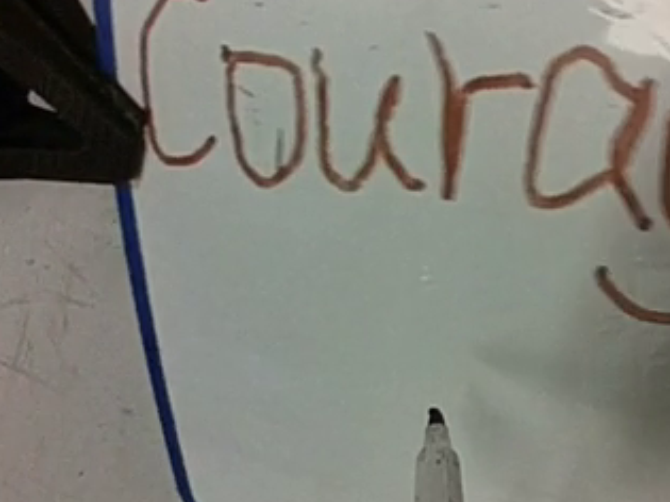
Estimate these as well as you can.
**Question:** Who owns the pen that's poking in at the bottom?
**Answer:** Can't tell from the photo

**Question:** Which is farther out, the point at (x=617, y=145) or the point at (x=56, y=37)?
**Answer:** the point at (x=56, y=37)

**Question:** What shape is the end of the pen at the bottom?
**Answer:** A tapered, pointed tip

**Question:** If I'm looking through this camera, how far away is the reddish handwritten words seen at (x=451, y=147)?
**Answer:** 13.8 cm

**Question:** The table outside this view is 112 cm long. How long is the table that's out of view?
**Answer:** The table is 112 cm long.

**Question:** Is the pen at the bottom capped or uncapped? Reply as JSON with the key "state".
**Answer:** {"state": "uncapped"}

